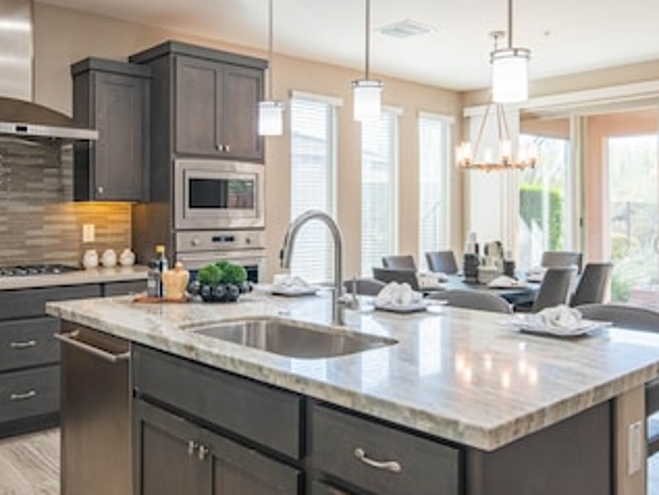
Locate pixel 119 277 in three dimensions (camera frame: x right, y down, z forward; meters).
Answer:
(-1.35, 0.20, 4.27)

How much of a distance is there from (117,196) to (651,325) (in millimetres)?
3500

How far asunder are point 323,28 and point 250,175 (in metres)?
1.35

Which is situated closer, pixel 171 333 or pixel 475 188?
pixel 171 333

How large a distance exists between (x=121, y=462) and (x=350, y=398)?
4.27 ft

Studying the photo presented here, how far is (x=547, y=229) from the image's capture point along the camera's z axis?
7426 millimetres

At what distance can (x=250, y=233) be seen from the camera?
5089mm

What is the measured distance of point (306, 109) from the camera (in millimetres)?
6377

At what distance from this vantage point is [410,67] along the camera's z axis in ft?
21.9

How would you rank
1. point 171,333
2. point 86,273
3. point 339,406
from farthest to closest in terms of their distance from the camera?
point 86,273, point 171,333, point 339,406

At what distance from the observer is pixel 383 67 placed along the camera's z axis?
673 cm

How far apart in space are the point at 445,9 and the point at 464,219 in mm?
3500

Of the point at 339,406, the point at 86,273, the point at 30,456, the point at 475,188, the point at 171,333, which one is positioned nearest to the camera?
the point at 339,406

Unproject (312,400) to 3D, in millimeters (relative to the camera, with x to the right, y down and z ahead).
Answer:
(-40, 366, 1579)

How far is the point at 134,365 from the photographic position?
89.2 inches

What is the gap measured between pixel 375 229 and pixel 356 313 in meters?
4.53

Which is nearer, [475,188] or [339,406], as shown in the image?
[339,406]

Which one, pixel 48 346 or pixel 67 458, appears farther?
pixel 48 346

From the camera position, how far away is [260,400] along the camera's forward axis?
1705 mm

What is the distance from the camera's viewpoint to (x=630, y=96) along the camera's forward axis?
6.59m

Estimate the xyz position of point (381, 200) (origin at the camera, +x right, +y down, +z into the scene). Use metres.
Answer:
(0.55, -0.50, 7.13)

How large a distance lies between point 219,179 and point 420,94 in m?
3.42

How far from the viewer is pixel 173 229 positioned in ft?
15.1
